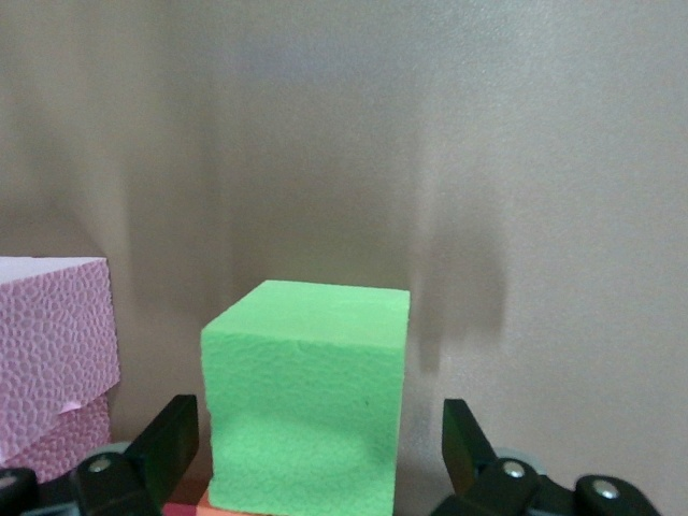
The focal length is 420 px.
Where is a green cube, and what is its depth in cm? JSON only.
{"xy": [306, 399], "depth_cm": 11.4}
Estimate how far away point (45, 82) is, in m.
0.171
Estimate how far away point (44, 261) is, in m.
0.175
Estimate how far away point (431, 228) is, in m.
0.164
